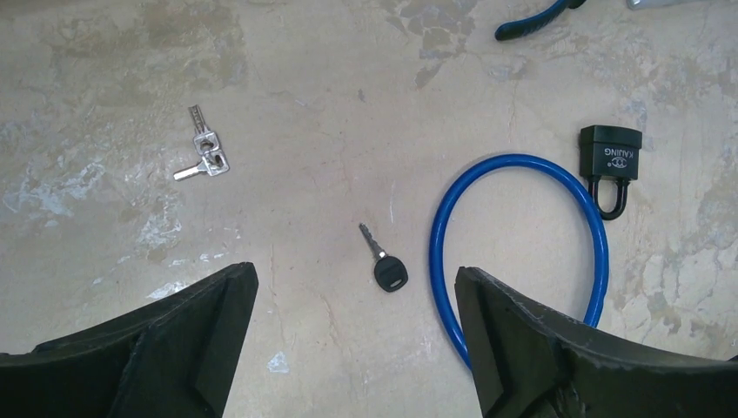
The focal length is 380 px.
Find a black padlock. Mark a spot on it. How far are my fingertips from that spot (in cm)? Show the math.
Where the fingertips would meet: at (355, 273), depth ≈ 14.8 cm
Black padlock: at (611, 144), depth ≈ 35.2 cm
Ahead = object depth − fingertip depth = 35.2 − 14.8 = 20.4 cm
Right of the fingertips ≈ 23.2 cm
Down from the fingertips ≈ -8.7 cm
Total distance = √(ahead² + right² + down²) = √(20.4² + 23.2² + (-8.7)²) = 32.1 cm
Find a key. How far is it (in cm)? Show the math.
Position in the image: (391, 272)
Edge pixels: (359, 227), (399, 287)
Size in pixels = √((399 − 359)² + (287 − 227)²) = 72 px
Actual size ≈ 6.2 cm
Depth = focal length × actual size / size in pixels = 380 × 6.2 / 72 = 32.7 cm
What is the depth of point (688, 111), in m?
0.41
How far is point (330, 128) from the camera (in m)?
0.32
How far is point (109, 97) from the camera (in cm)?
28.8
